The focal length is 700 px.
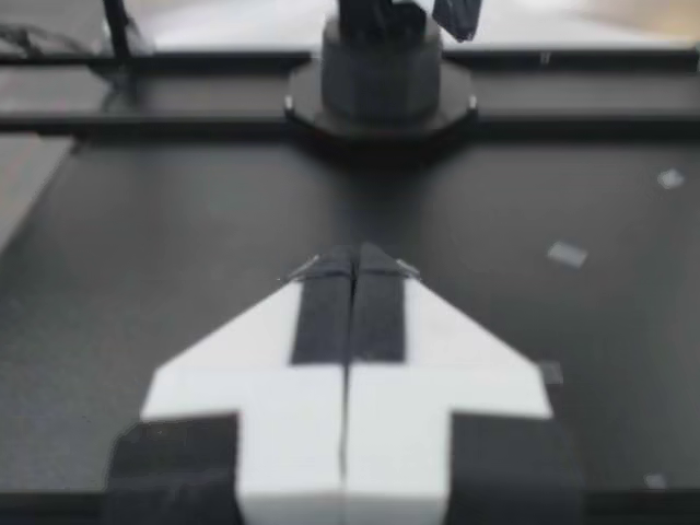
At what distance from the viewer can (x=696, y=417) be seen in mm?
436

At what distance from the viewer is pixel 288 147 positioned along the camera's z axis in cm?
70.9

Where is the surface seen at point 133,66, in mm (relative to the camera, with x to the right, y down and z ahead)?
(-266, -258, 870)

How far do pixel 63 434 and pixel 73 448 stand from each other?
0.014 metres

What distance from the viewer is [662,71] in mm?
816

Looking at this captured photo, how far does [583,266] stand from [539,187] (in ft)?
0.379

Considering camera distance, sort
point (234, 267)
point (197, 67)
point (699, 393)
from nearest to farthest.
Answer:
point (699, 393)
point (234, 267)
point (197, 67)

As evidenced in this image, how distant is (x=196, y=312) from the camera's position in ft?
1.707

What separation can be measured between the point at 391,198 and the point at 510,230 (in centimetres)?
11.1

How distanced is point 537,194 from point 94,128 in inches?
18.18

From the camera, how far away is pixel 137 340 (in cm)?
49.8

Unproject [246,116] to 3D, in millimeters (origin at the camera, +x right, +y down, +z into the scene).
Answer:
(-105, -163, 728)

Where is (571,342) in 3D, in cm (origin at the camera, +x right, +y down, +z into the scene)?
(15.7, 5.0, 48.7)

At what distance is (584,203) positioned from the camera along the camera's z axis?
61.9 centimetres

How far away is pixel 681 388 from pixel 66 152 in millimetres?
610

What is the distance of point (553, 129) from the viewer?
0.707 meters

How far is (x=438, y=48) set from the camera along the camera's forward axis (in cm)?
66.3

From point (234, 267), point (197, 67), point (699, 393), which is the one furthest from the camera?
point (197, 67)

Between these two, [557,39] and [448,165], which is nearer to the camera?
[448,165]

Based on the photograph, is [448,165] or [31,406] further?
[448,165]

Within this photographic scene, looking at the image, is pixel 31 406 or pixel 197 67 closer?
pixel 31 406

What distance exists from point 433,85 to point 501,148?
0.092 meters

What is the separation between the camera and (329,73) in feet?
2.247
